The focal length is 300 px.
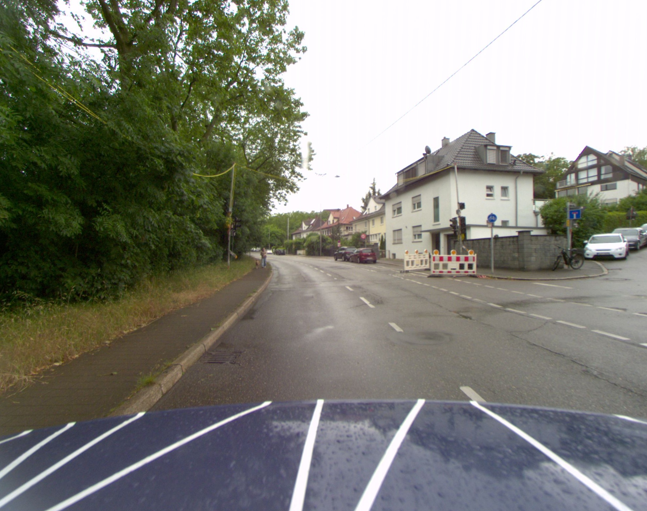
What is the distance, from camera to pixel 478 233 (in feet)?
67.3

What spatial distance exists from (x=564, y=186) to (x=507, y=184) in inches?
1642

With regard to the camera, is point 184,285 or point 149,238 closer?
point 149,238

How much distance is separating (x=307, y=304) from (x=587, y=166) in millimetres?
64893

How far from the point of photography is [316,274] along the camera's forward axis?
60.2 ft

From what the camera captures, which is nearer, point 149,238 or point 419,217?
point 149,238

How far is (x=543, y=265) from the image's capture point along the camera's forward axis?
47.0 feet

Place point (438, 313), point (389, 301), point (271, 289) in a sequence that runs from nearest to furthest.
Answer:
point (438, 313)
point (389, 301)
point (271, 289)

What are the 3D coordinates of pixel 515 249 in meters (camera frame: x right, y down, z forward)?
(9.52, -0.28, 14.87)

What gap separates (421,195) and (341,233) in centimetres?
3264

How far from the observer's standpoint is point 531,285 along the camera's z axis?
37.8 ft

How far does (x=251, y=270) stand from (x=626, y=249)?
74.2 feet

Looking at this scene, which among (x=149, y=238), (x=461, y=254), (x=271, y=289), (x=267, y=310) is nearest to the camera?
(x=149, y=238)

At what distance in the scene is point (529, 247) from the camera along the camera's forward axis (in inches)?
560

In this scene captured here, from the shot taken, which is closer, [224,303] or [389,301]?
[224,303]

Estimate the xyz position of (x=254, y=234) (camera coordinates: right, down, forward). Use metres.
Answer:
(-6.34, -1.91, 27.42)

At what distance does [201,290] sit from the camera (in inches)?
373

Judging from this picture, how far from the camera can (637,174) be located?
165 feet

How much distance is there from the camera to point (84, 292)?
652cm

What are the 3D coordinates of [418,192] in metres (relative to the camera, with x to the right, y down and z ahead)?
(9.16, -6.07, 28.64)

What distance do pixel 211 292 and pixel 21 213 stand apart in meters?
5.62

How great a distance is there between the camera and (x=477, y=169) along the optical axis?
78.1ft

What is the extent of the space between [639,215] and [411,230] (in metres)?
21.6
